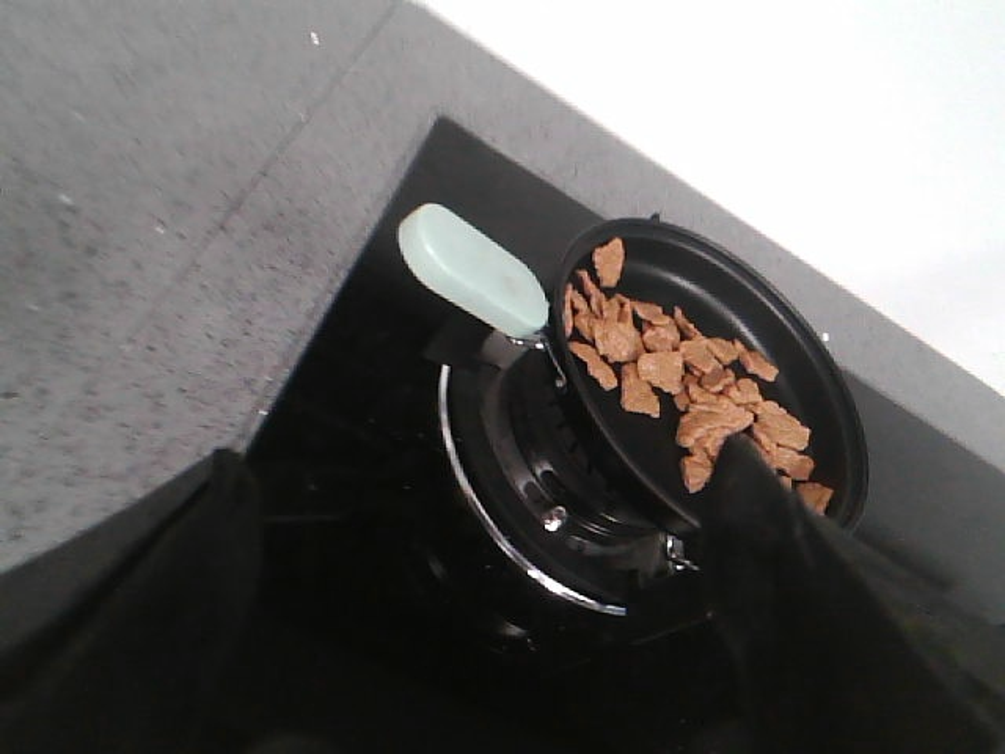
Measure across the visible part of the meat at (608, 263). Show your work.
Actual size ~ 2.0 cm
Edges: (608, 242), (608, 286)
Size in the image = 286 - 242 = 44 px
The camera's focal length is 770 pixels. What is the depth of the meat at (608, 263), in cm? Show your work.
Depth = focal length * actual size / size in the image = 770 * 2.0 / 44 = 35.0 cm
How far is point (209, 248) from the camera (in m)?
0.34
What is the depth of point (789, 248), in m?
0.61
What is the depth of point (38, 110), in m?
0.33
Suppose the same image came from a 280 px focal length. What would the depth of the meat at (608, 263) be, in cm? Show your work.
Depth = focal length * actual size / size in the image = 280 * 2.0 / 44 = 12.7 cm
